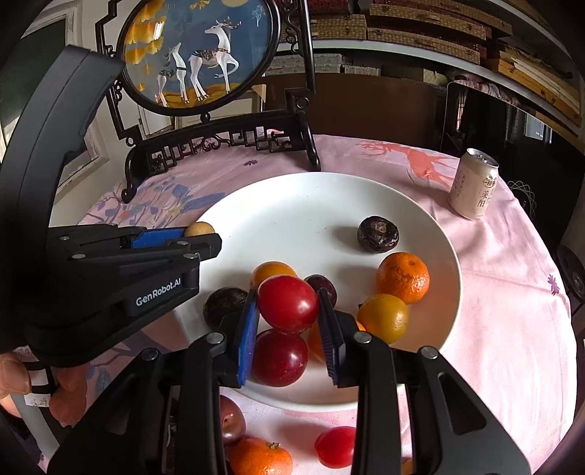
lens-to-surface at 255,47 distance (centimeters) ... 27.3
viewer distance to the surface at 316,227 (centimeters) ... 24.7
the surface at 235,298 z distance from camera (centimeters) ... 15.9
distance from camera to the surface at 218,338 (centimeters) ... 7.5
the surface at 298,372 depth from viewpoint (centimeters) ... 11.5
